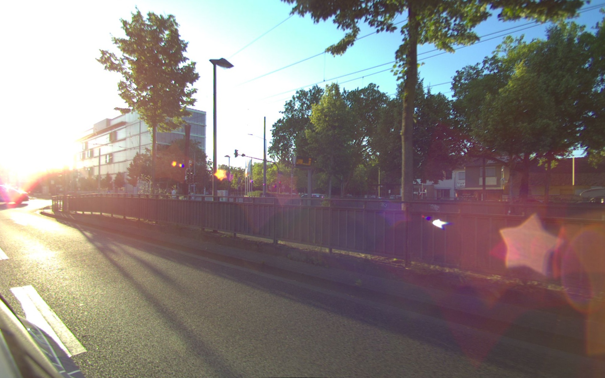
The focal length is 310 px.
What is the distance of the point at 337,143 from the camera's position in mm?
20169

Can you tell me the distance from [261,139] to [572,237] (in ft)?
150

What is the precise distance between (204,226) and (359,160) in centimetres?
3235

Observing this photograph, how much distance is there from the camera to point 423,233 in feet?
14.7

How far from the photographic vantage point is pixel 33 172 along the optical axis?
73.5 meters

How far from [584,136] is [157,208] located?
83.5 ft

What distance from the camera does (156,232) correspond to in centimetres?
991

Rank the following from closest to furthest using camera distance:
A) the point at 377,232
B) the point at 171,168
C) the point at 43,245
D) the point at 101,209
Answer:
1. the point at 377,232
2. the point at 43,245
3. the point at 101,209
4. the point at 171,168

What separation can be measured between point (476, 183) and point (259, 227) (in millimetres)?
51785

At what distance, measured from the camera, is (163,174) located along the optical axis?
70.7 meters

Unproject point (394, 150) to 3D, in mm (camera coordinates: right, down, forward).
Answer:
(8561, -3244, 27788)

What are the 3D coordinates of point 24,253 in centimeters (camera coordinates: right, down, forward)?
(-664, 155, 763)

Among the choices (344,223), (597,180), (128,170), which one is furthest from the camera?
(128,170)

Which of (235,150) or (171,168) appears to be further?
(171,168)

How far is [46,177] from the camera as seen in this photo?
7950 cm

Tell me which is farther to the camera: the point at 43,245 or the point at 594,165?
the point at 594,165

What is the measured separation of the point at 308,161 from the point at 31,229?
14.9 metres

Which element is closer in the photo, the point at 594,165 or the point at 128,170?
the point at 594,165

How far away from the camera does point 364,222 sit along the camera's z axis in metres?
5.14

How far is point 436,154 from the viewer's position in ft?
88.3

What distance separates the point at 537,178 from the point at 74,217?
5102 cm

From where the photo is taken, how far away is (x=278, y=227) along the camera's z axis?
6444 mm

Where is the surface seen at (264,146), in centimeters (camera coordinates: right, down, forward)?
(-460, -550, 4330)
